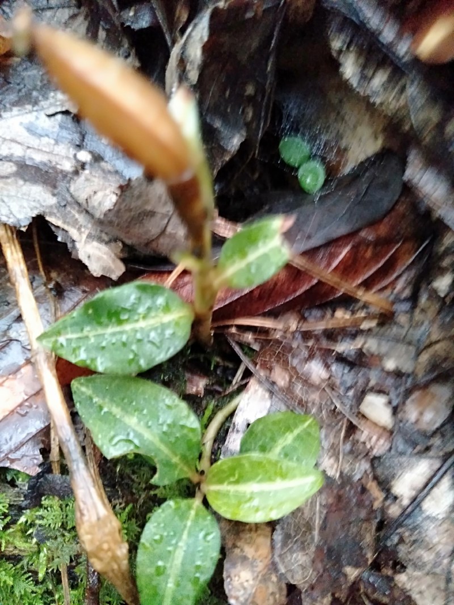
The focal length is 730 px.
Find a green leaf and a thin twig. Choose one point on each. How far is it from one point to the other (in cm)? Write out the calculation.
Green leaf: at (123, 330), depth ≈ 12.7 cm
Thin twig: at (342, 283), depth ≈ 14.3 cm
Offset across the image ≈ 4.2 cm
Depth offset = 14.3 − 12.7 = 1.6 cm
Straight-line distance = √(offset across the image² + depth offset²) = √(4.2² + 1.6²) = 4.5 cm
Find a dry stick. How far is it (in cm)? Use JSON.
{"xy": [302, 324], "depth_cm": 14.7}
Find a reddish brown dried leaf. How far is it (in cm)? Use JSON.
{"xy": [335, 257], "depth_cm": 14.3}
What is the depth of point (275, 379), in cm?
14.3
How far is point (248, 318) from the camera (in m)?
0.144
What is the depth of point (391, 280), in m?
0.146
